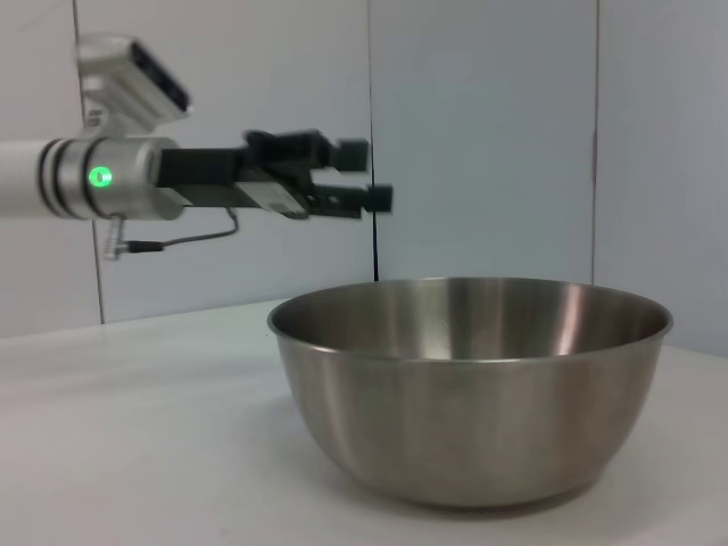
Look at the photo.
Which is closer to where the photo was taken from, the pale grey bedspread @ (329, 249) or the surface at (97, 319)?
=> I can't find the pale grey bedspread in this picture.
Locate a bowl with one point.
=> (478, 387)
